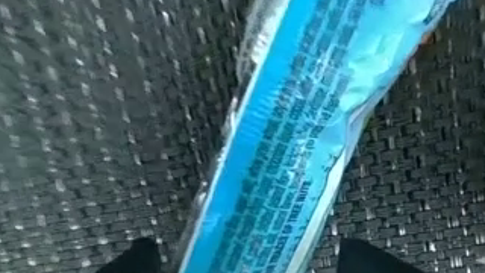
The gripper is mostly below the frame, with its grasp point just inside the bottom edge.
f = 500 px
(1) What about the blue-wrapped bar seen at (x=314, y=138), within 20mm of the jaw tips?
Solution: No.
